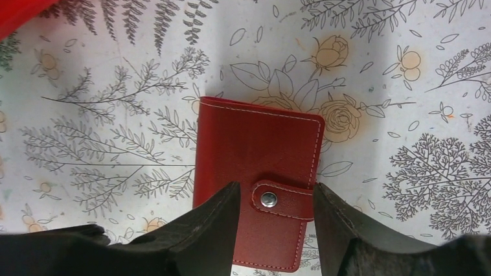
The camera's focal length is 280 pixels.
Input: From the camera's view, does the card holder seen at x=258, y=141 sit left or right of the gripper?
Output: left
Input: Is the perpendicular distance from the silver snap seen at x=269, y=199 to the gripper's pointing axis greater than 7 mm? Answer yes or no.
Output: Yes
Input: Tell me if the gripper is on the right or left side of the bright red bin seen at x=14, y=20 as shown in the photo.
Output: right
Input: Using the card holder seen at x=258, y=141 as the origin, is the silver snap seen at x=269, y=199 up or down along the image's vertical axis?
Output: down
